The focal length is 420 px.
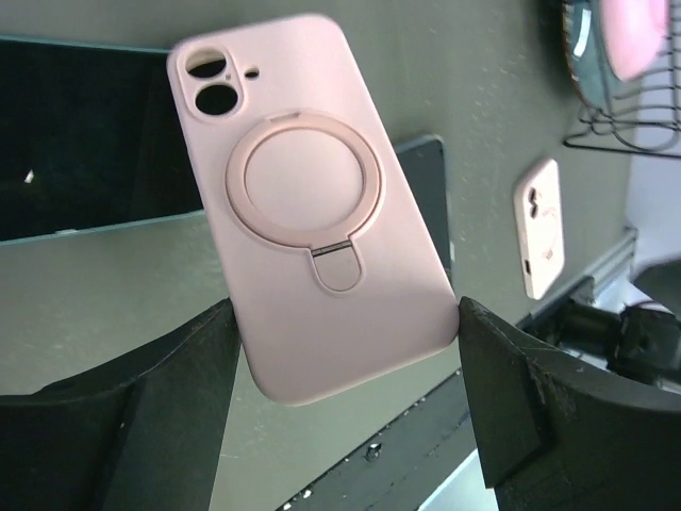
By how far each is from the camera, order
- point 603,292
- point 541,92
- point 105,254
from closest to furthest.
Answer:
point 105,254 < point 541,92 < point 603,292

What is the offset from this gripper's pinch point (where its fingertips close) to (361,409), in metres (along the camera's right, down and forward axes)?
(0.011, 0.100, 0.174)

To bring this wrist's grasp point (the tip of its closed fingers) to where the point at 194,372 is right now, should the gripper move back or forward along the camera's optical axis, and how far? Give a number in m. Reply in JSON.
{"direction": "back", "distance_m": 0.048}

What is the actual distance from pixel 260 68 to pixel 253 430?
0.207 m

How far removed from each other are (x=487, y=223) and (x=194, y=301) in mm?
282

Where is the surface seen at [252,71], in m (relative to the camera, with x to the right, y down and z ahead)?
(-0.037, -0.073, 0.164)

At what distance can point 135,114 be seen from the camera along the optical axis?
0.173 meters

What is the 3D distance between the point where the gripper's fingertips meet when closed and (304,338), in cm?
2.3

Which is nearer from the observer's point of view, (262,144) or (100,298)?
(262,144)

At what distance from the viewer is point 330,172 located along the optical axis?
149 millimetres

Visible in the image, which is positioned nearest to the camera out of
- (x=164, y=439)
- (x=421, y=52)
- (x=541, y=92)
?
(x=164, y=439)

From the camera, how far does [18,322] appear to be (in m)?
0.166

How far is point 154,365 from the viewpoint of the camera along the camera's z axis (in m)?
0.086

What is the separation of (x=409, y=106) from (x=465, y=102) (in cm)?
6.9

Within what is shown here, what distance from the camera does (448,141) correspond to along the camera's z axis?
328mm

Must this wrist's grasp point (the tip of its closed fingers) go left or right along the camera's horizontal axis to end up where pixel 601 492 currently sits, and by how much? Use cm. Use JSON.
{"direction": "right", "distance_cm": 4.0}

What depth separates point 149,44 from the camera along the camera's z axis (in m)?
0.177

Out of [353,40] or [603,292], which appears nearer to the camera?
[353,40]

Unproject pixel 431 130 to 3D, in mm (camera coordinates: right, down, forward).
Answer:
(64, -94, 311)

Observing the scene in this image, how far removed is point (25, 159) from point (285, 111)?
98mm

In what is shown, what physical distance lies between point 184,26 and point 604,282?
0.708 meters

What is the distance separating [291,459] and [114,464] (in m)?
0.240

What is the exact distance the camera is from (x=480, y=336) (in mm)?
119

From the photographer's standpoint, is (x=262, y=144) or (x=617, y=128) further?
(x=617, y=128)

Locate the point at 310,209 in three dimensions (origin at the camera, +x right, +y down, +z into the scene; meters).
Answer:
(-0.012, -0.016, 0.145)

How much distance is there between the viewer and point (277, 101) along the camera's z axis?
0.157 metres

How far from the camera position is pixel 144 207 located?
182mm
